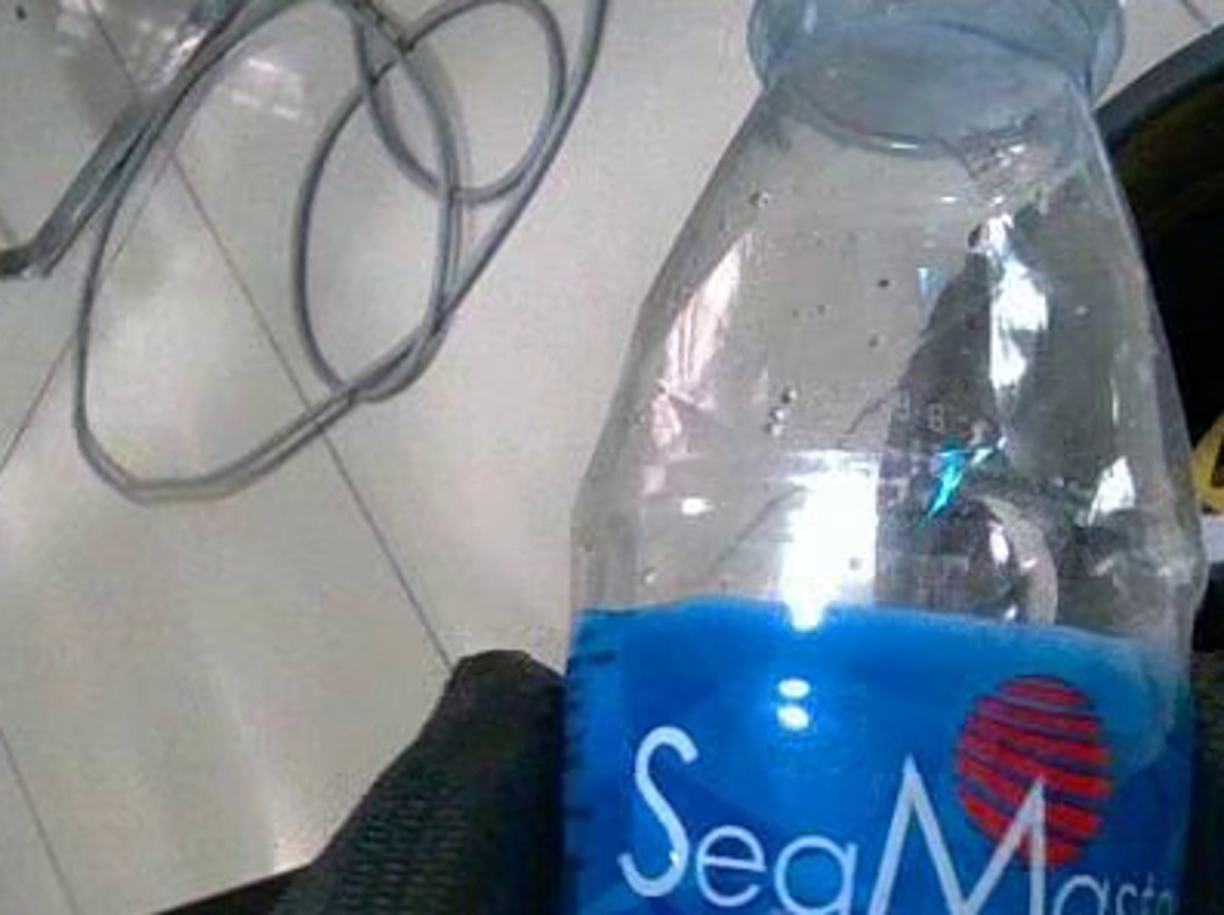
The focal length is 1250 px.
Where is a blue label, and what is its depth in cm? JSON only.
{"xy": [895, 827], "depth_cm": 7.0}
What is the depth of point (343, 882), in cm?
6.7
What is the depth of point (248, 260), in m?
0.874
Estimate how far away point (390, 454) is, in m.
0.811
